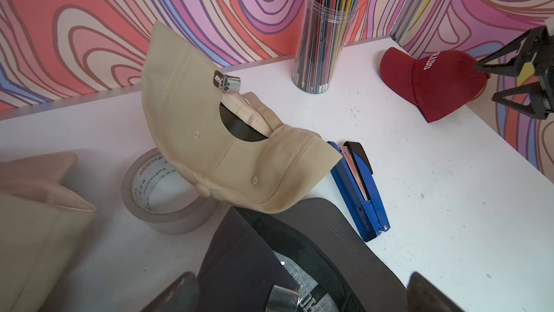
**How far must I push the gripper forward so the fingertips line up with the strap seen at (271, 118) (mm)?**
237

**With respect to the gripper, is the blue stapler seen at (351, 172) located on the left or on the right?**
right

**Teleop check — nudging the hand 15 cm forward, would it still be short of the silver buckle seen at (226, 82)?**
yep

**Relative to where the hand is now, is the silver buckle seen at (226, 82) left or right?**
left

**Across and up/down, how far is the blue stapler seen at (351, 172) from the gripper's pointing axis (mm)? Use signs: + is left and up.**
-84, -76

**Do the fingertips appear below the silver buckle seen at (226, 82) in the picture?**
yep

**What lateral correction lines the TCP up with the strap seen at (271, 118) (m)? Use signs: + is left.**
+0.039

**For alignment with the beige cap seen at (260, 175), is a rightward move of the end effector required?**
nope

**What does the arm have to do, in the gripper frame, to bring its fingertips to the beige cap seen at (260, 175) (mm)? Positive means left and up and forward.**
+46, -41, +163

